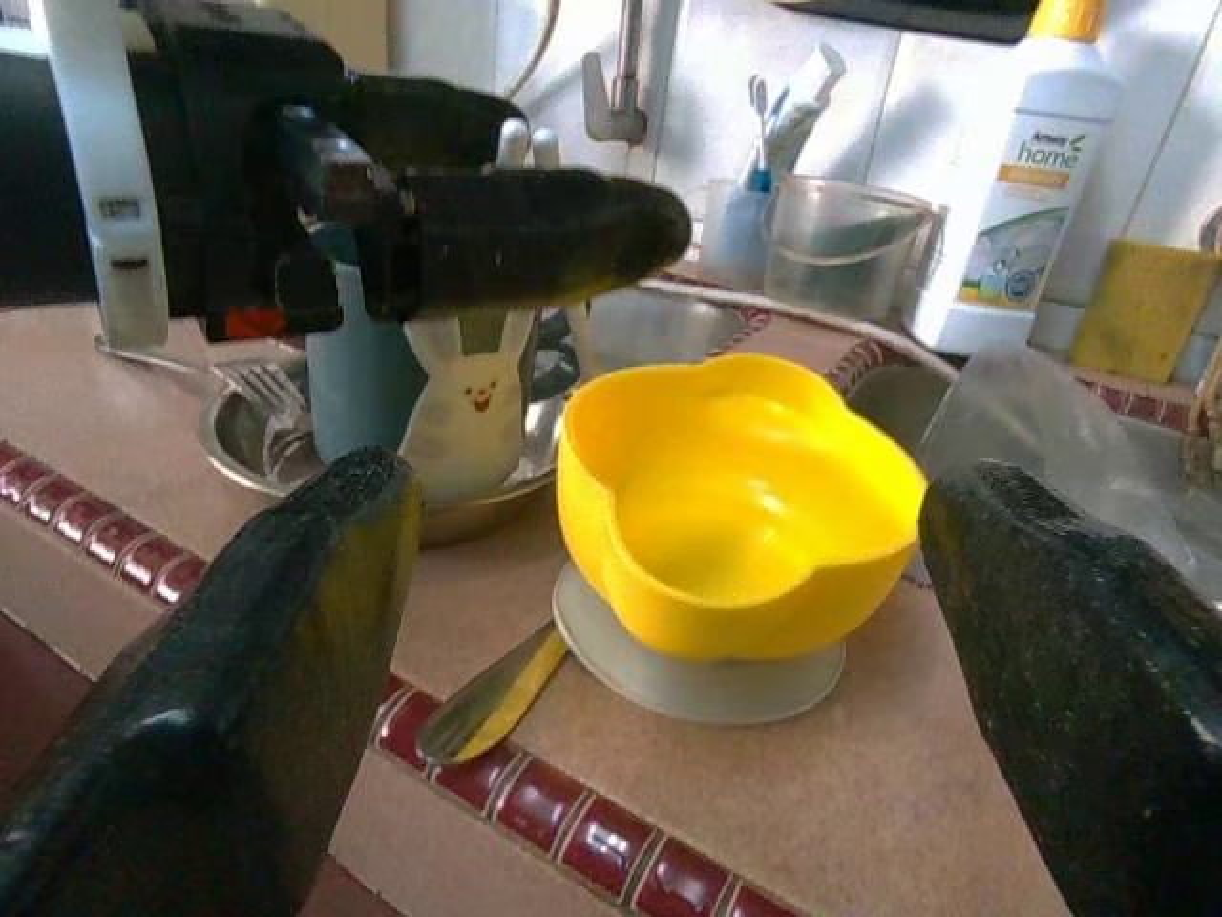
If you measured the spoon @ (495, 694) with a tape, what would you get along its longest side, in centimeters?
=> 5.5
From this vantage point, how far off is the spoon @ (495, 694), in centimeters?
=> 21.9
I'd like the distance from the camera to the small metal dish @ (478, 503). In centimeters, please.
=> 26.0
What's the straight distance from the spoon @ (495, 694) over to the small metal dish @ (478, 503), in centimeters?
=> 6.7
